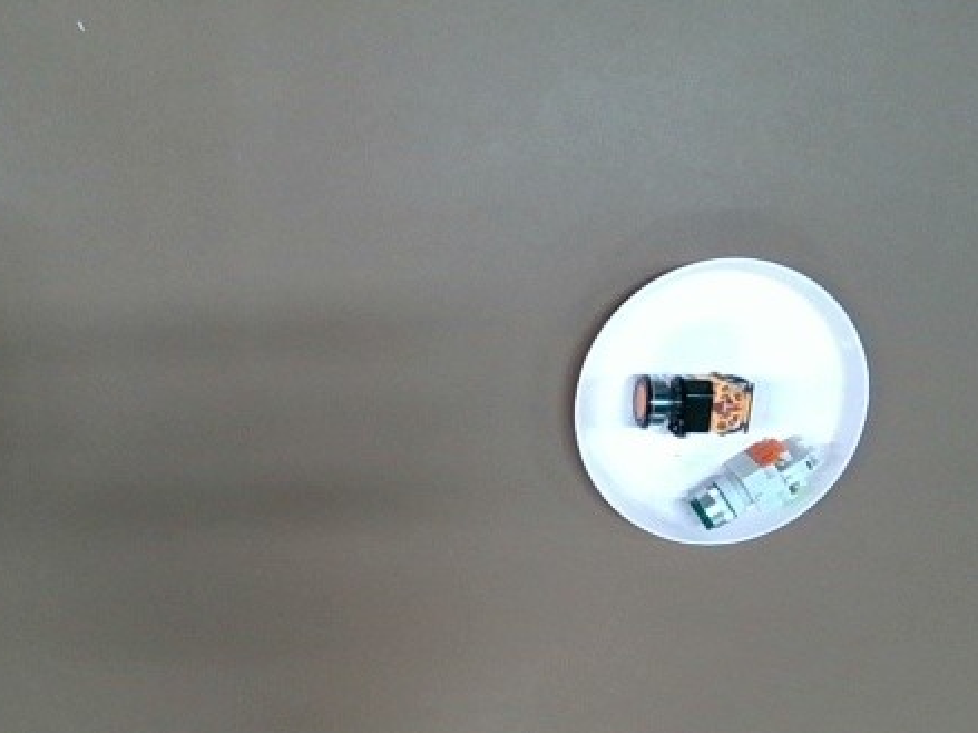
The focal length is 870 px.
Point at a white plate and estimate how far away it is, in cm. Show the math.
Position in the image: (751, 319)
Edges: (575, 401), (867, 401)
Size in the image = 867 - 575 = 292 px
Real size ≈ 18.5 cm
Distance from the camera = focal length × real size / size in the image = 870 × 18.5 / 292 = 55.1 cm
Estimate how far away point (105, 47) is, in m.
0.50
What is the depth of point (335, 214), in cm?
52.7
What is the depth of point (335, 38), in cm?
49.7
